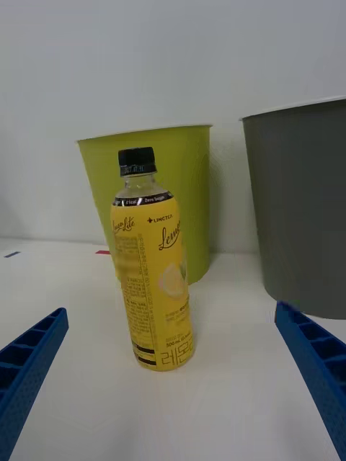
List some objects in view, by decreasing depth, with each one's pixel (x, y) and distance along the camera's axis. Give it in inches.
- green bin: [182, 153], 14.3 in
- dark gray bin: [296, 155], 10.9 in
- yellow plastic bottle: [151, 262], 9.2 in

